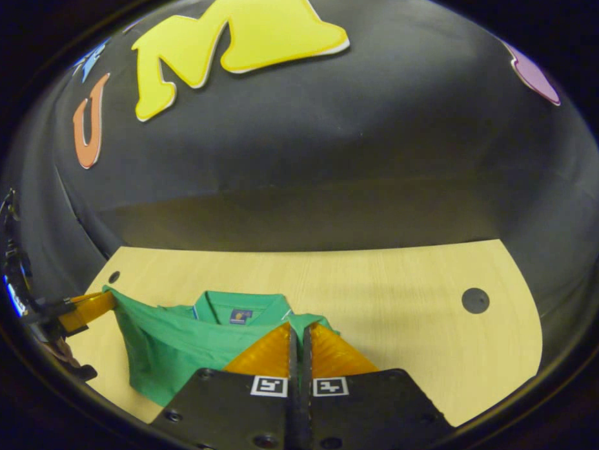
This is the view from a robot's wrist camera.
Looking through the camera, the surface at (441, 247) is about 32.6 cm away.
Depth comparison of the surface at (284, 234) and the surface at (439, 117): the farther is the surface at (284, 234).
The photo places the surface at (193, 259) at a depth of 43.2 cm.
